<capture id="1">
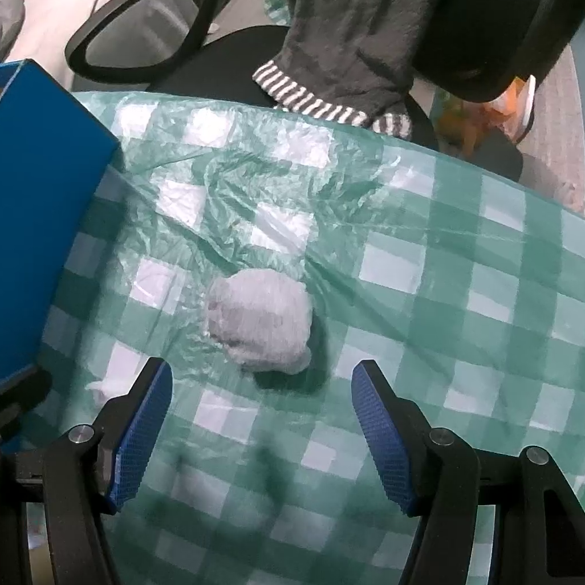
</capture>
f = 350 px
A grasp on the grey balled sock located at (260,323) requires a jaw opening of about 2.0 inches.
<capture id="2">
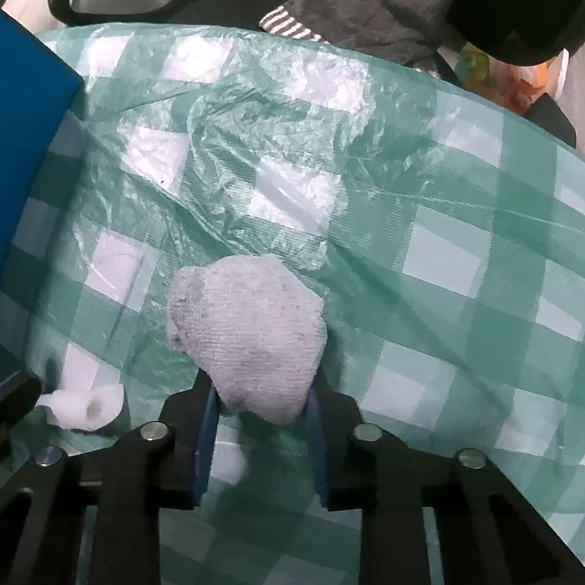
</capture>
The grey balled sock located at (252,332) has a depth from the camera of 4.2 inches.
